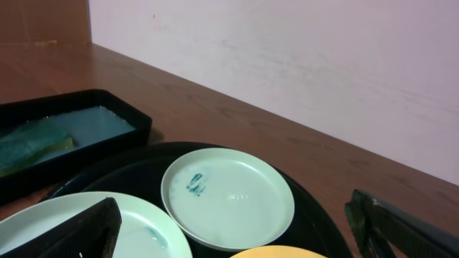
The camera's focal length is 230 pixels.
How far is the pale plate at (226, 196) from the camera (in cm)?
31.6
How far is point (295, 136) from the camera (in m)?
0.553
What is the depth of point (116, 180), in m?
0.326
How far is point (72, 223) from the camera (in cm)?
7.1
